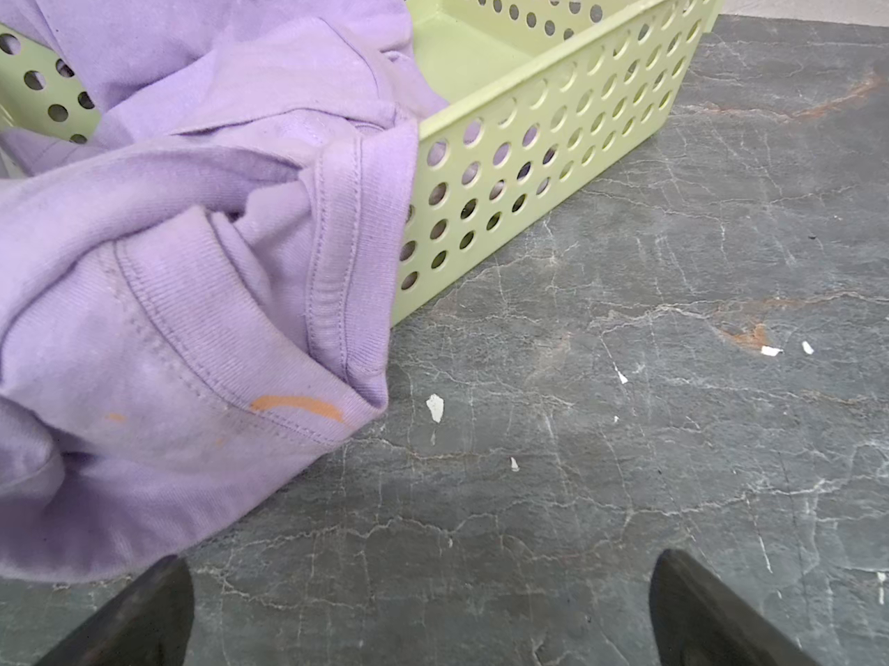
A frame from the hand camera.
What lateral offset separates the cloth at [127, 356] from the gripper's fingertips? I'd say 0.063 meters left.
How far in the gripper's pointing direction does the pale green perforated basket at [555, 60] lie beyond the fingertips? Around 0.106 meters to go.
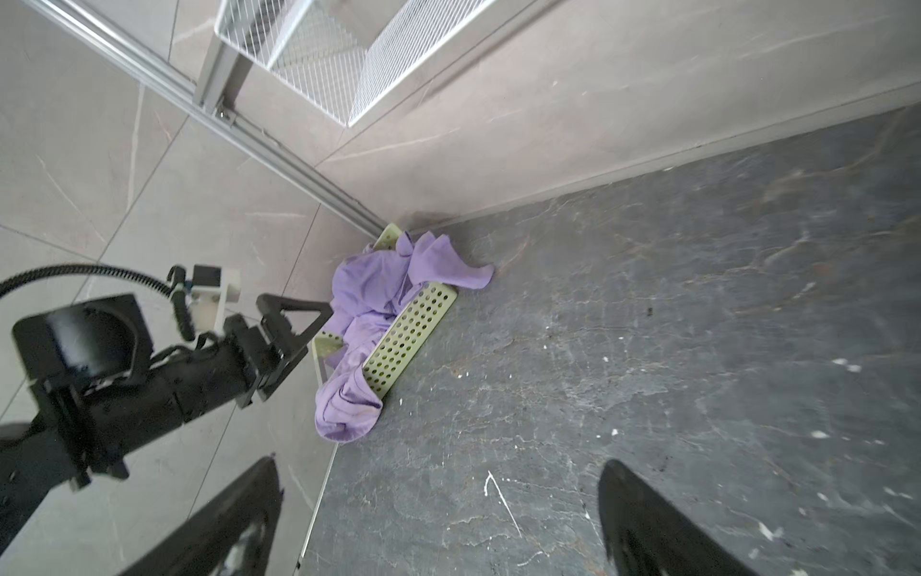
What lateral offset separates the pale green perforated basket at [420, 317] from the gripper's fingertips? I'd say 0.029 meters left.
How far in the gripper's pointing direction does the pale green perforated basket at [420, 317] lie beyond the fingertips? Around 0.389 meters to go.
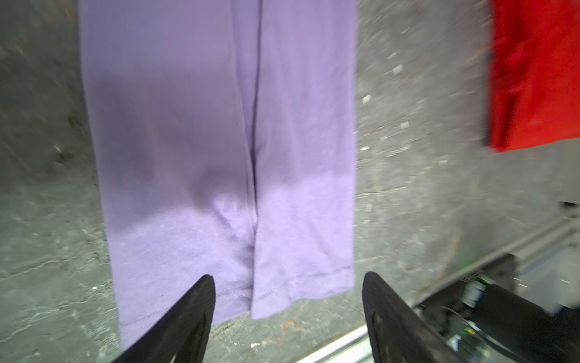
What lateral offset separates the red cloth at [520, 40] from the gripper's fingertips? I'd say 0.283 meters right.
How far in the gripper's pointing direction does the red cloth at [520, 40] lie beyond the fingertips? Around 0.220 meters to go.
